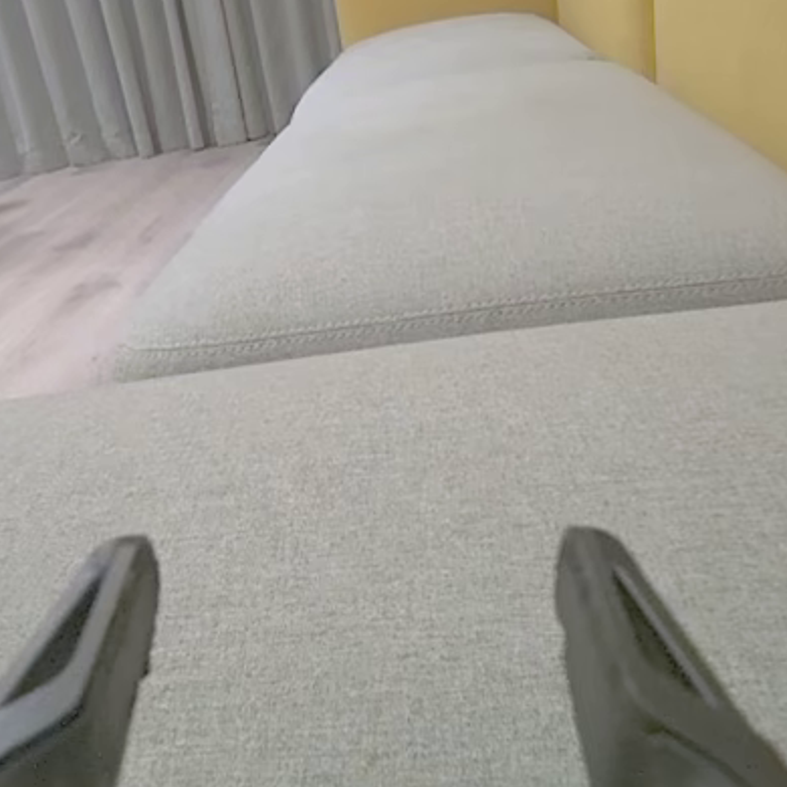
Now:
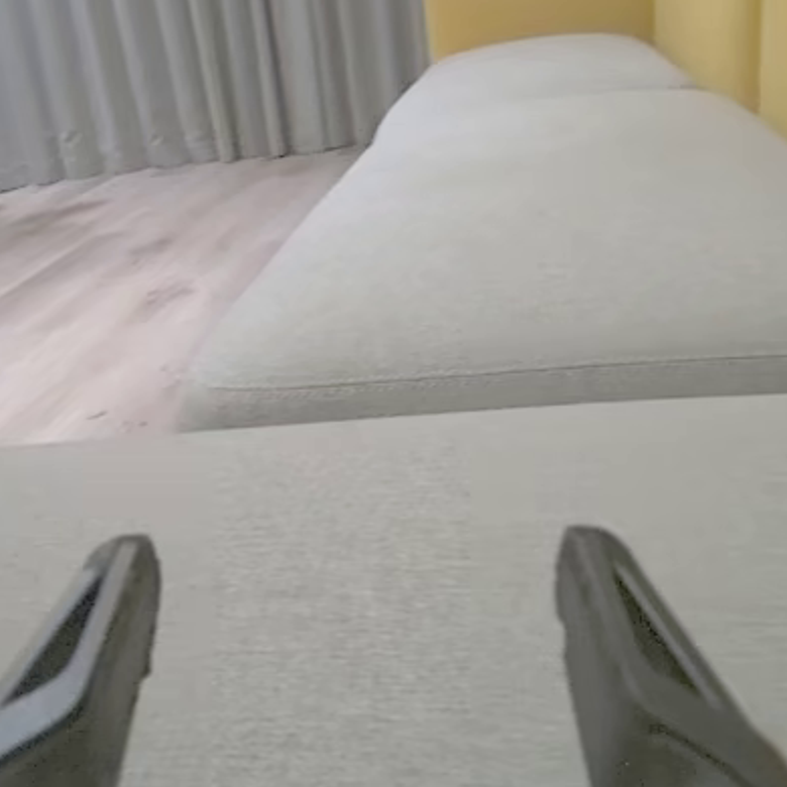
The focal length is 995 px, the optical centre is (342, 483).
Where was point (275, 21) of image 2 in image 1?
[187, 14]
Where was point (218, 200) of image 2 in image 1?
[140, 194]
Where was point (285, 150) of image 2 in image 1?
[204, 142]
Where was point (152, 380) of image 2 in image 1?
[83, 370]
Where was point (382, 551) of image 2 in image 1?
[299, 453]
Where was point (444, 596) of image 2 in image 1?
[355, 482]
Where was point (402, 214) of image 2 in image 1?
[316, 183]
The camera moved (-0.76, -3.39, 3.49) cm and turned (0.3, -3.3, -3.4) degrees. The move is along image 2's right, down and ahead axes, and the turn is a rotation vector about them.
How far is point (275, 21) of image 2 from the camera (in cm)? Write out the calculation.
Same point in image 1: (187, 14)
Lens distortion: small
With the camera's turn undone = (187, 14) rotated by (-0.3, 3.3, 3.4) degrees = (273, 17)
Parallax in y = 17 - 21 = -4 px, too small to triangulate
Depth ~ 353.4 cm
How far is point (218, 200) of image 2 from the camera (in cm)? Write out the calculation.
Same point in image 1: (140, 194)
Lens distortion: small
With the camera's turn undone = (140, 194) rotated by (-0.3, 3.3, 3.4) degrees = (216, 193)
Parallax in y = 193 - 200 = -7 px, too small to triangulate
Depth ~ 303.4 cm
